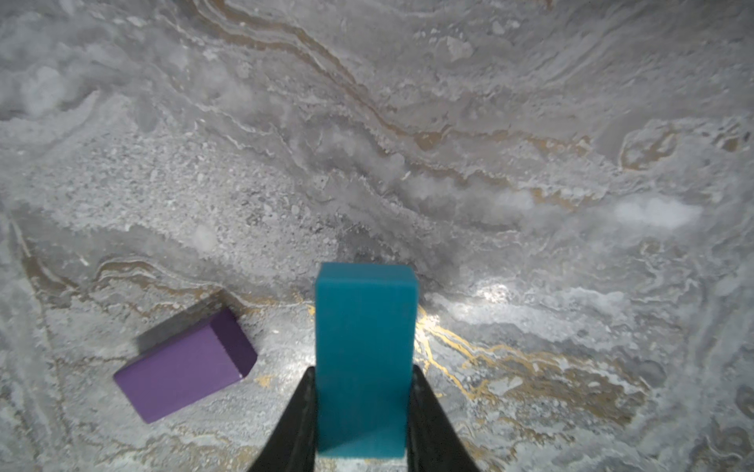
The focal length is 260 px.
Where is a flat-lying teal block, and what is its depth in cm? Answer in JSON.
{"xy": [365, 295], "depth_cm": 7.6}
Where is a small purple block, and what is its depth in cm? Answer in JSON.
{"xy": [205, 358], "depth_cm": 12.3}
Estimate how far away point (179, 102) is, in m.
0.12
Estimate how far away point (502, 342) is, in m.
0.13
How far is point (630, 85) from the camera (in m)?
0.11
